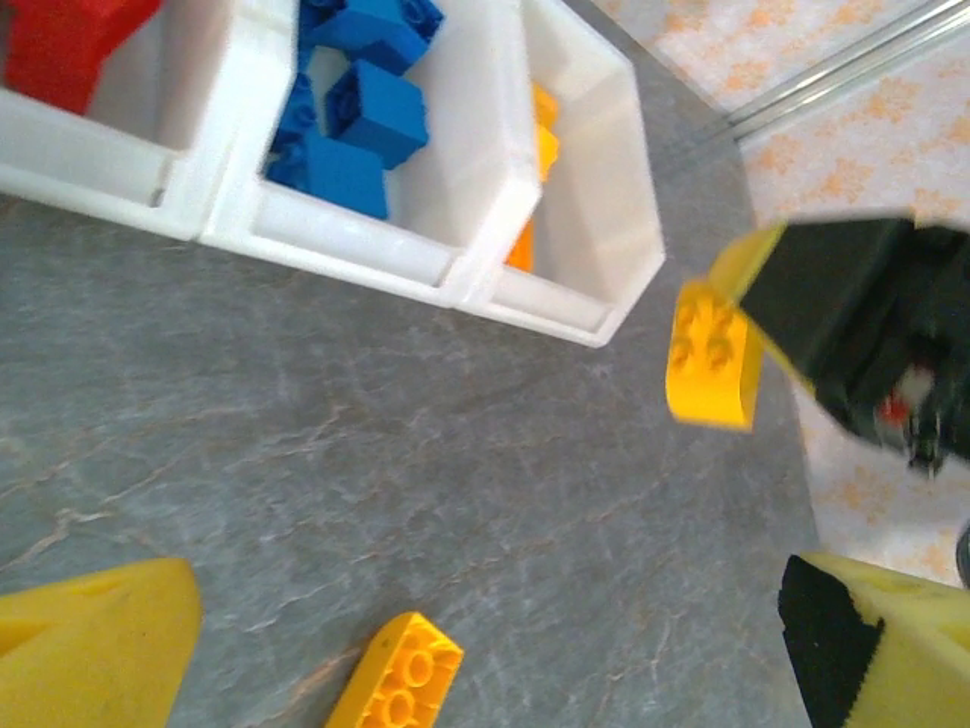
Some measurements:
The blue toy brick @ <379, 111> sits 28 cm from the camera.
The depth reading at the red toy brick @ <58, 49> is 18 cm.
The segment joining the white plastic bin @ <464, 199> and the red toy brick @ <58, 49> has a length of 16 cm.
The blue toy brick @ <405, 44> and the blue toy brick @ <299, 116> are 8 cm apart.
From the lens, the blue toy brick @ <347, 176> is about 25 cm away.
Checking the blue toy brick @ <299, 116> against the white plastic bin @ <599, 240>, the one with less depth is the blue toy brick.
